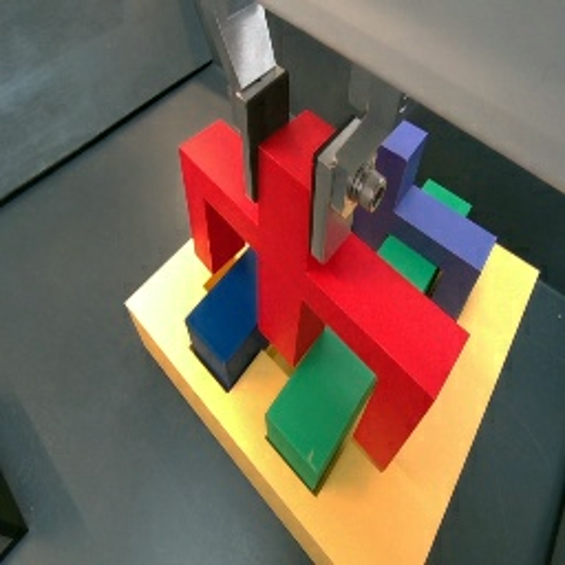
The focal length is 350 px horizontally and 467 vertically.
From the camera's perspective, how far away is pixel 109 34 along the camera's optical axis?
1.467 ft

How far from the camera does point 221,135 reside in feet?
0.62

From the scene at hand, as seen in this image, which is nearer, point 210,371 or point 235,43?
point 235,43

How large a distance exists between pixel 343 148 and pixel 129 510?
24.1 cm

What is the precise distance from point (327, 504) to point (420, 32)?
185 millimetres

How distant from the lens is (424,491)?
19.8cm

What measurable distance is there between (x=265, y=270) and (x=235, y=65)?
0.07m

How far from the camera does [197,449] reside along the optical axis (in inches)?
10.36

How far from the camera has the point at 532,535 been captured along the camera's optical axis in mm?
236

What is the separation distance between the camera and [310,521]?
191mm

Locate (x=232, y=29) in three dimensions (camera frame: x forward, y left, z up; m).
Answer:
(0.115, 0.015, 0.064)

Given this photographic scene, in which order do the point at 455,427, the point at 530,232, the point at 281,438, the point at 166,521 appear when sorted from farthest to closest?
1. the point at 530,232
2. the point at 166,521
3. the point at 455,427
4. the point at 281,438

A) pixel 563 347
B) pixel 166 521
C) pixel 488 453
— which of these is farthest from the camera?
pixel 563 347

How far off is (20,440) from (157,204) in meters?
0.21

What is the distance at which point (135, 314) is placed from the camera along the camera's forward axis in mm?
255

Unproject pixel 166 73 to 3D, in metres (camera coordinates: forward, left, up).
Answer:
(0.484, 0.155, 0.221)

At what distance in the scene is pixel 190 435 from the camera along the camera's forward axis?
268 millimetres

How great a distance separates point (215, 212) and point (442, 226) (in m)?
0.15

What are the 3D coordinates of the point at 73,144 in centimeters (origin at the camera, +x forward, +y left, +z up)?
(41.9, 24.9, 12.7)

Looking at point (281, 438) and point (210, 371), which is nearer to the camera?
point (281, 438)

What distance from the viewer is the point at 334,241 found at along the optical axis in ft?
0.44

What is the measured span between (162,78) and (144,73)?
2.4 cm

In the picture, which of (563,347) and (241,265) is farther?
(563,347)
